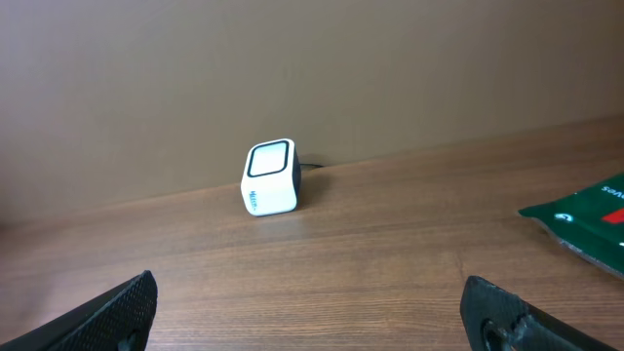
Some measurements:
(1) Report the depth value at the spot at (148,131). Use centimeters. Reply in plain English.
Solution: The spot at (148,131) is at a depth of 65.9 cm.
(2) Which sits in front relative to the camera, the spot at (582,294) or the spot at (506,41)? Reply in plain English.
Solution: Measured from the camera, the closer of the spot at (582,294) and the spot at (506,41) is the spot at (582,294).
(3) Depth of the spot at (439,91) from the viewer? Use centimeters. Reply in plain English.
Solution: From the viewpoint of this photo, the spot at (439,91) is 54.9 cm away.
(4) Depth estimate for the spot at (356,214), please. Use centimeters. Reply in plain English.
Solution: The spot at (356,214) lies at roughly 47.0 cm from the camera.
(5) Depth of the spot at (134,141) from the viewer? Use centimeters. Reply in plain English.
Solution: In this image, the depth of the spot at (134,141) is roughly 67.5 cm.
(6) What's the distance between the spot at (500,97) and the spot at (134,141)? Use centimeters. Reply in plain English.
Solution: The spot at (500,97) and the spot at (134,141) are 72.1 cm apart.
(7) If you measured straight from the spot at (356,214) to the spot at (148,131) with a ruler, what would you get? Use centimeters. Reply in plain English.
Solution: The vector from the spot at (356,214) to the spot at (148,131) has a length of 47.2 cm.
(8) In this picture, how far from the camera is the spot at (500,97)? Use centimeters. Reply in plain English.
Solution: The photo places the spot at (500,97) at a depth of 54.0 cm.
